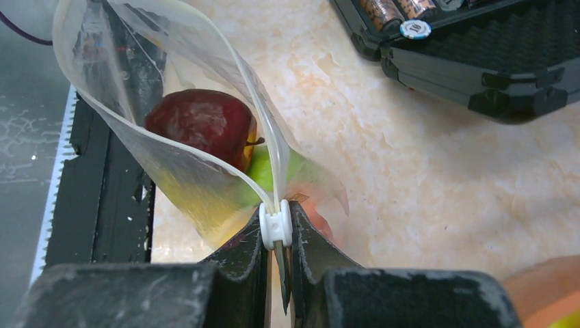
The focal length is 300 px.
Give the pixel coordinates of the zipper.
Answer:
(275, 225)

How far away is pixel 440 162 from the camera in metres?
0.392

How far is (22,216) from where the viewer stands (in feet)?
1.173

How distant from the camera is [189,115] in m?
0.198

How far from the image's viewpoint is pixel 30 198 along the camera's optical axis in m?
0.365

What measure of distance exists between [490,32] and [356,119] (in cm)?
20.9

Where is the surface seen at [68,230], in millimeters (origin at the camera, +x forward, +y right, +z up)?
(350, -265, -77)

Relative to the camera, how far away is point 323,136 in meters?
0.404

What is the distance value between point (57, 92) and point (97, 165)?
13.9 cm

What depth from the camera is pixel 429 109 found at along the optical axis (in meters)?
0.419

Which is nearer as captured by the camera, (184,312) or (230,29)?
(184,312)

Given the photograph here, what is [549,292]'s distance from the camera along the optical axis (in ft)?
0.709

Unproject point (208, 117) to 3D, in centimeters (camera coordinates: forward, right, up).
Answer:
(19.9, -5.5, 3.3)

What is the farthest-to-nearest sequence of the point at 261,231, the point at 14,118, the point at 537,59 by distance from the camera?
the point at 14,118
the point at 537,59
the point at 261,231

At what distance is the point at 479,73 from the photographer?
0.817ft

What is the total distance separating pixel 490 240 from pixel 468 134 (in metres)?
0.143

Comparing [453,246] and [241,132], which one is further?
[453,246]

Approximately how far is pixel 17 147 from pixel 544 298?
581mm
